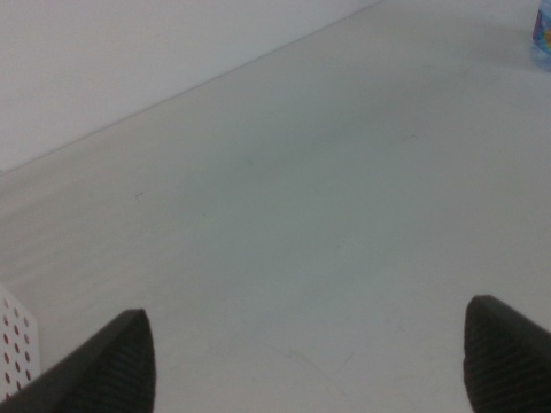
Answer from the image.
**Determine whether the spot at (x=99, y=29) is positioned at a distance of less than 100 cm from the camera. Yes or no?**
Yes

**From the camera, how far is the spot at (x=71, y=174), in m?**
Around 0.570 m

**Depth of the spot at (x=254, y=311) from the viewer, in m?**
Around 0.426 m

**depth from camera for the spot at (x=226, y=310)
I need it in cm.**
Around 43.2 cm

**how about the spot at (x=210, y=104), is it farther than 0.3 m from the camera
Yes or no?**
Yes

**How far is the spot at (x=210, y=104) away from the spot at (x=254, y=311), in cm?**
Around 27.1 cm

